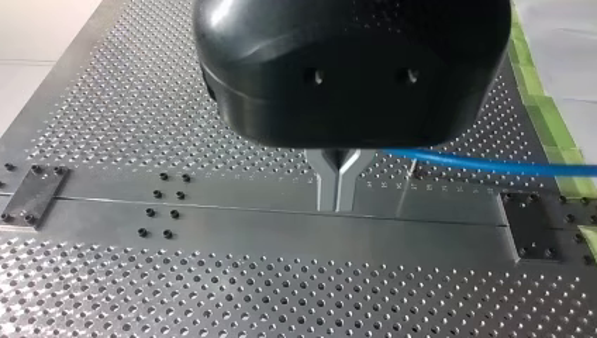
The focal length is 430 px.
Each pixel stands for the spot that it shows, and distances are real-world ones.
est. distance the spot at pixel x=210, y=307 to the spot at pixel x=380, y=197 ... 0.253 metres.
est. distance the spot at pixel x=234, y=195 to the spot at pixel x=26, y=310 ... 0.259 metres.
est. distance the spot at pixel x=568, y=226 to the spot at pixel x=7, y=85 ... 0.869 metres.
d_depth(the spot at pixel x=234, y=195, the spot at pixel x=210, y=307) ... 0.100 metres.
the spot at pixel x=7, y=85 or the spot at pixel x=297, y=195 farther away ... The spot at pixel x=7, y=85.
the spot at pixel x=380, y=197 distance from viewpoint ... 0.561 metres.
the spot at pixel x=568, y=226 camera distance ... 0.537 metres.
